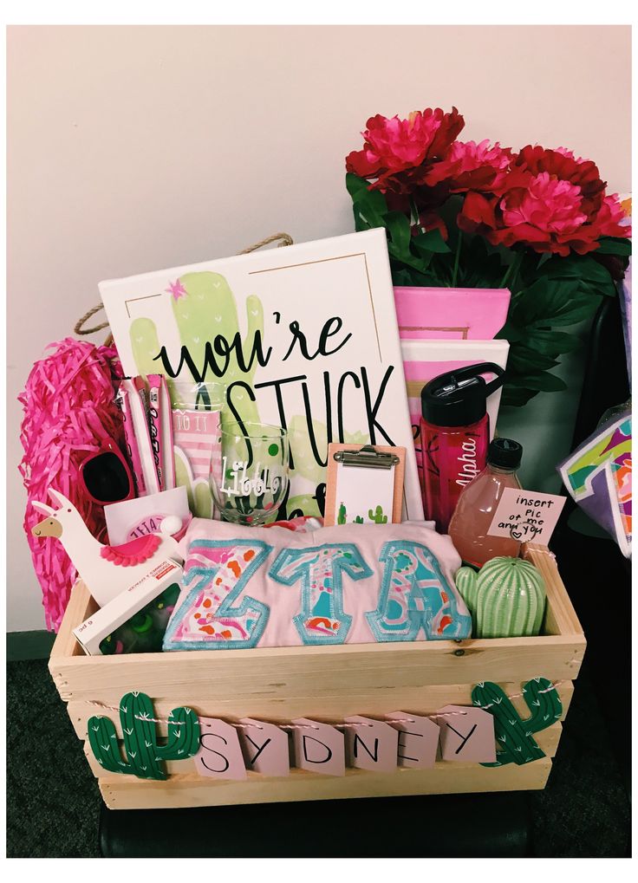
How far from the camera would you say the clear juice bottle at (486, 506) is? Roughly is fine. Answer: 78 cm.
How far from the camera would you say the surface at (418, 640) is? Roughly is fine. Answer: 72 cm.
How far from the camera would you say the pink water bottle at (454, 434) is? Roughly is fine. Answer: 83 cm.
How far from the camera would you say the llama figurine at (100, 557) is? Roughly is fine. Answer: 77 cm.
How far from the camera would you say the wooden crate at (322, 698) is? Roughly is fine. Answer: 73 cm.
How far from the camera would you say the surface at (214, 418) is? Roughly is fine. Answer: 86 cm.
